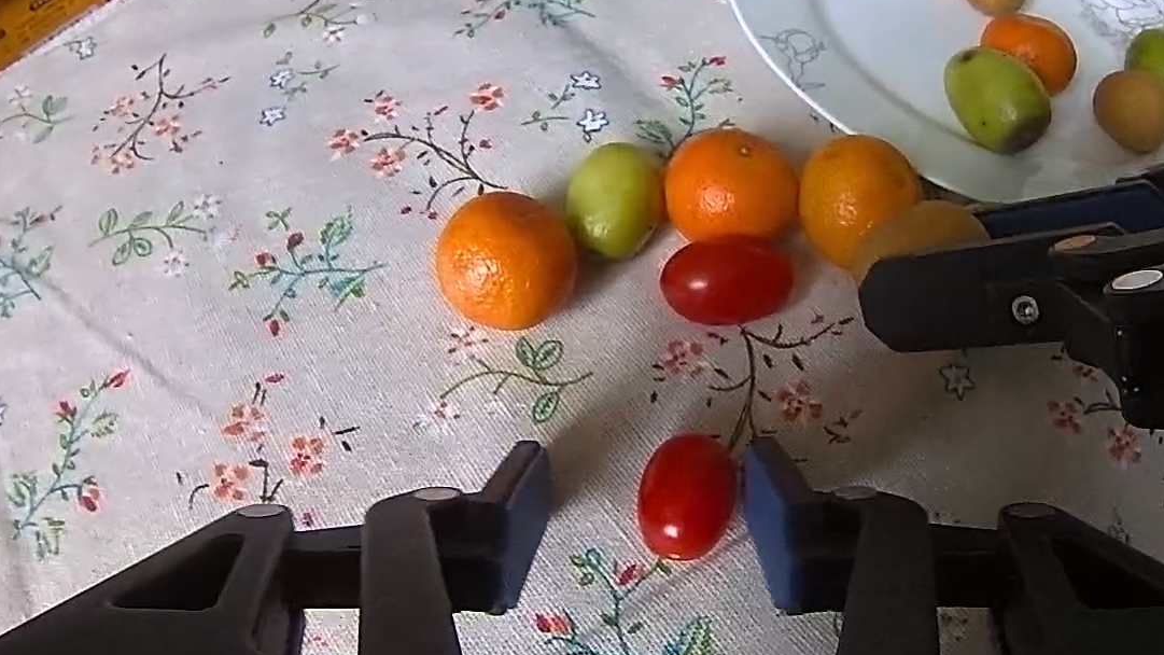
Question: If a tool must reach the small red tomato at column 689, row 482 from the side facing the green fruit at column 1000, row 102, is that right or left, from the camera's view?
Answer: Right

Question: Which of the image's two halves, left or right, should you print if you want the green fruit at column 1000, row 102 in the print?
Answer: Right

Question: Rejecting the object shown higher in the frame, which of the cherry tomato at column 713, row 282 or the green fruit at column 1000, row 102 would be chosen?
Answer: The cherry tomato

